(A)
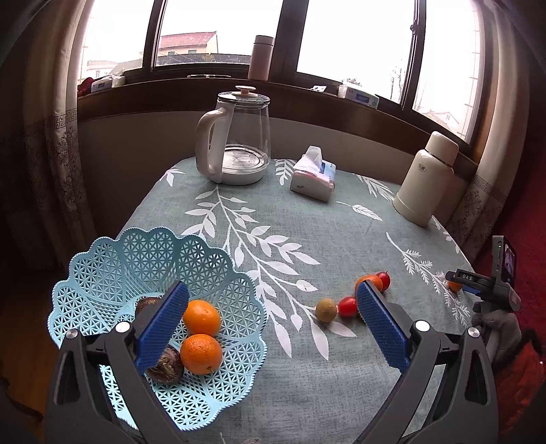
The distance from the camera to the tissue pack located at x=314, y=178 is 0.43 m.
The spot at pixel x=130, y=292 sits 0.20 m from the camera.
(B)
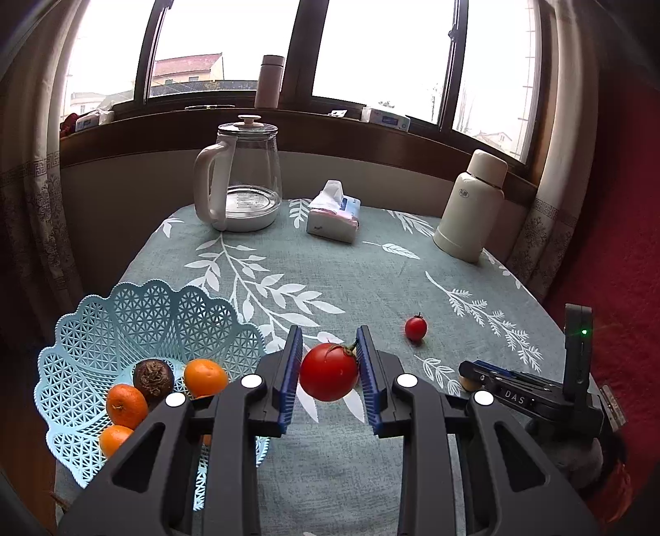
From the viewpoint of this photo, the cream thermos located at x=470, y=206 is 0.46 m away.
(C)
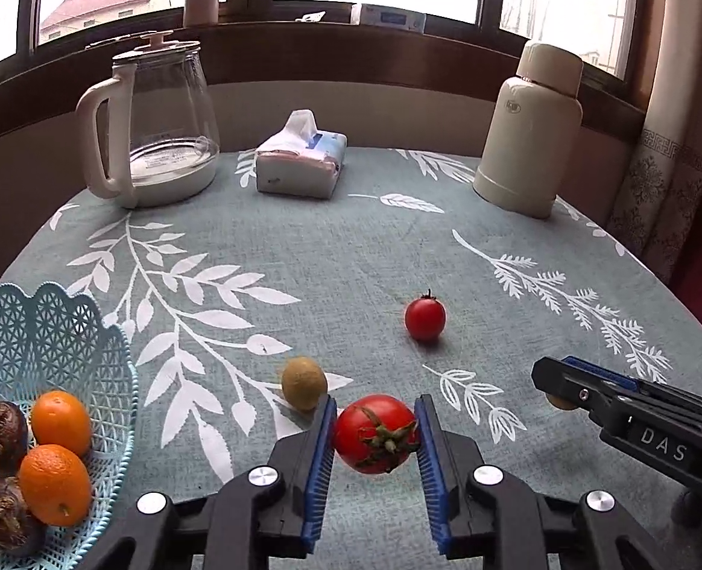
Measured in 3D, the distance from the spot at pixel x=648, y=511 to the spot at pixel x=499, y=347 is 0.17 m.
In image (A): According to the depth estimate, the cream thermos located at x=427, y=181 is 0.41 m from the camera.
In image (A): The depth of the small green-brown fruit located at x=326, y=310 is 0.23 m.
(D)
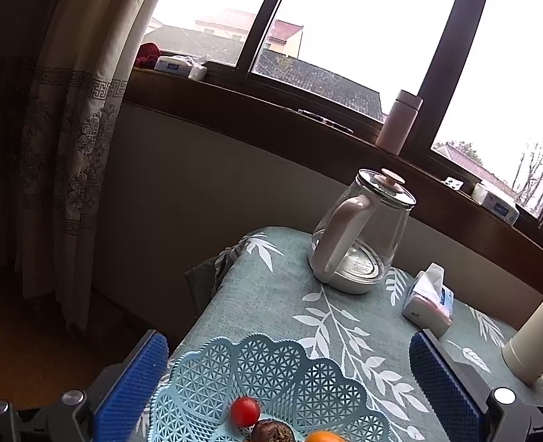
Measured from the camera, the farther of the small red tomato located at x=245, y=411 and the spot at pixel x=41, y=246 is the spot at pixel x=41, y=246.
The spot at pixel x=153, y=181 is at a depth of 0.84 m.
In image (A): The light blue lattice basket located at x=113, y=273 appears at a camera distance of 0.19 m.
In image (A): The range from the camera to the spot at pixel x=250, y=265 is 0.28 m.
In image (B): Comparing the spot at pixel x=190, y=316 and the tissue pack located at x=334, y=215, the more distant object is the tissue pack located at x=334, y=215.
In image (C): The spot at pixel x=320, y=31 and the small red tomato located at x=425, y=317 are 0.57 m apart.
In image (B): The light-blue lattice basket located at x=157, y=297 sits 0.22 m from the camera.
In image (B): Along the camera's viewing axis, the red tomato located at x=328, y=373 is 0.10 m out.
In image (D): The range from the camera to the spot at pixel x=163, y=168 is 0.82 m.
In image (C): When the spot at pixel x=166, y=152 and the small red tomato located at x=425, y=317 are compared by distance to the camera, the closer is the small red tomato located at x=425, y=317.
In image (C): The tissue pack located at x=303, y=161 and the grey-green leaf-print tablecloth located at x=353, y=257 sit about 0.15 m from each other.
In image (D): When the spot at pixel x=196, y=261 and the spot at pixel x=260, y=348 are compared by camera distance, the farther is the spot at pixel x=196, y=261.
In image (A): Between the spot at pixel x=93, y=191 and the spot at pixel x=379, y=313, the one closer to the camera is the spot at pixel x=379, y=313.
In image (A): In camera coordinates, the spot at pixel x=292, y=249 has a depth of 0.32 m.
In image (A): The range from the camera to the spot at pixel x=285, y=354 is 0.19 m.
